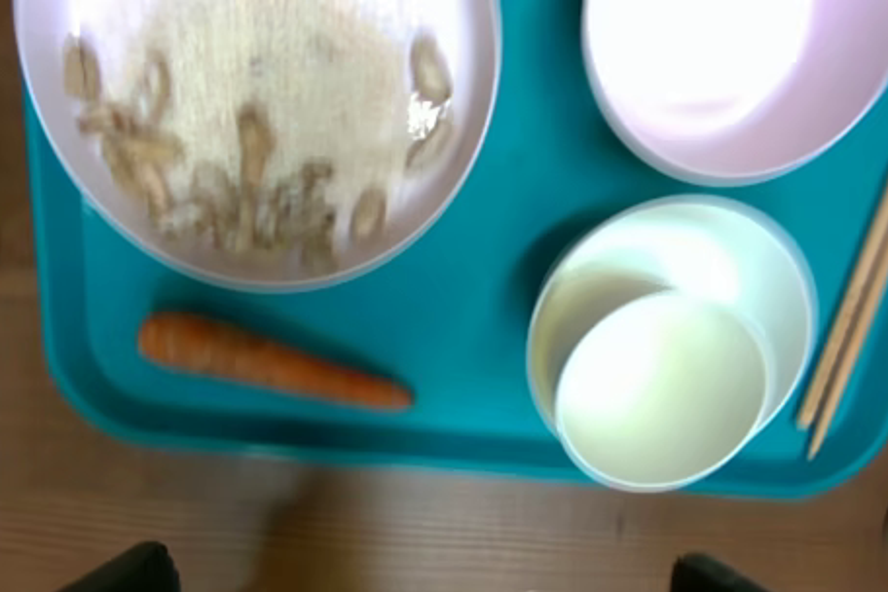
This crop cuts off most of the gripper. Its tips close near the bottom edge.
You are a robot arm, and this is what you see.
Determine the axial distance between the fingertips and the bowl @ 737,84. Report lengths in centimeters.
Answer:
21.8 centimeters or so.
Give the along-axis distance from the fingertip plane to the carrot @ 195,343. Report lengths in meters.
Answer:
0.178 meters.
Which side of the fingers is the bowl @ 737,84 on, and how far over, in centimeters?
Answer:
13.3 centimeters to the right, approximately.
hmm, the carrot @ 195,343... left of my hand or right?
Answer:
Left for the carrot @ 195,343.
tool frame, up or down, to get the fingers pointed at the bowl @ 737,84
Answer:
For pointing at the bowl @ 737,84, the required vertical shift in the end effector's frame is up.
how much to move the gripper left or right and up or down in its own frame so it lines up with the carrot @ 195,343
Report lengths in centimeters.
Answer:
You'd move 9.9 centimeters to the left and 4.5 centimeters down.
